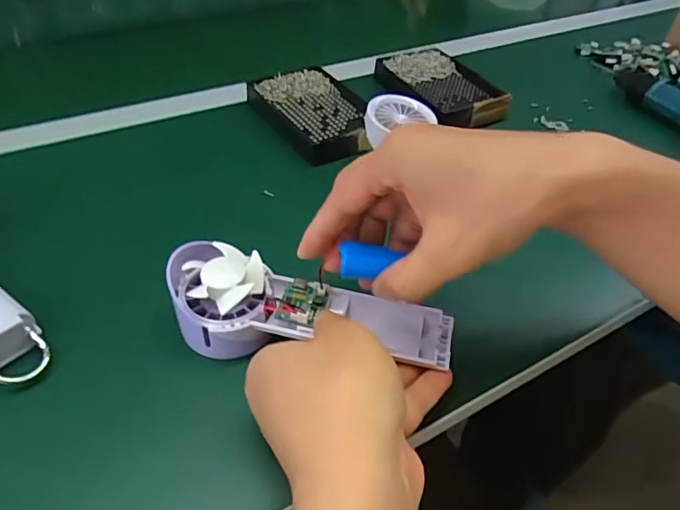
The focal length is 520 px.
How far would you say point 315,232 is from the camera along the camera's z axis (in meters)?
0.300

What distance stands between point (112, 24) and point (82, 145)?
48.9 cm

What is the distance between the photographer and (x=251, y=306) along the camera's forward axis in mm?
321

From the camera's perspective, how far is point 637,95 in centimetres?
61.0

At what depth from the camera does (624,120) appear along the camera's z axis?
0.582 meters

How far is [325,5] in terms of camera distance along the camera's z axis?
1101mm

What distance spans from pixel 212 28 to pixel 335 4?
278mm

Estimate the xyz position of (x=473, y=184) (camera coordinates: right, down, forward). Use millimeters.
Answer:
(62, -33, 238)

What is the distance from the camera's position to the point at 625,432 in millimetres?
457

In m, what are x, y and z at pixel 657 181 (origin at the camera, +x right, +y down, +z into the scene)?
(0.154, -0.036, 0.247)

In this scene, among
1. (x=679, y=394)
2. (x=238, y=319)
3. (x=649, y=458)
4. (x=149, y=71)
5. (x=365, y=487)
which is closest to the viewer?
(x=365, y=487)

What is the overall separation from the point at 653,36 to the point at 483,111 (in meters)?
0.574

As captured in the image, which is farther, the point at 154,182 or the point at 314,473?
the point at 154,182

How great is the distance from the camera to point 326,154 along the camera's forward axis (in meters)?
0.468

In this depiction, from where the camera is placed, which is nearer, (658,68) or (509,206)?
(509,206)

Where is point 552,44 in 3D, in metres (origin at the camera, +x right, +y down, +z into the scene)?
(0.306, -0.303, 0.732)

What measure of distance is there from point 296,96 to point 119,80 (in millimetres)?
336

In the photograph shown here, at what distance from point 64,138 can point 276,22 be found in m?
0.704

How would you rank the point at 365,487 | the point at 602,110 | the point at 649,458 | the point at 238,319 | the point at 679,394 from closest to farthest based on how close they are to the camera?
the point at 365,487, the point at 238,319, the point at 649,458, the point at 679,394, the point at 602,110

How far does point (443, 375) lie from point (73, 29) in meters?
0.825

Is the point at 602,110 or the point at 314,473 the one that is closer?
the point at 314,473

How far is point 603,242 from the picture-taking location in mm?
277

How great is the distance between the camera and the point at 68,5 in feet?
2.634
